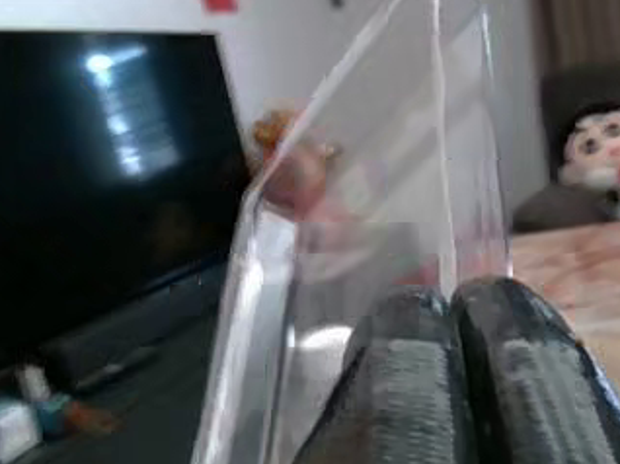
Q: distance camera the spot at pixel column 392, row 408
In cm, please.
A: 6.4
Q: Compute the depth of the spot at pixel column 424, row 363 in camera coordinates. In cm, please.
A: 6.9
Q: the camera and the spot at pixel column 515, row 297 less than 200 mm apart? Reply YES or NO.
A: YES
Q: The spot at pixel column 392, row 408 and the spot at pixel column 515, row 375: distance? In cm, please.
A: 1.2
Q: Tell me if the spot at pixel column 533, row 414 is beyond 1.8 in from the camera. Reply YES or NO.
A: YES
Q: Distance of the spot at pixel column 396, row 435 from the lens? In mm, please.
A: 61
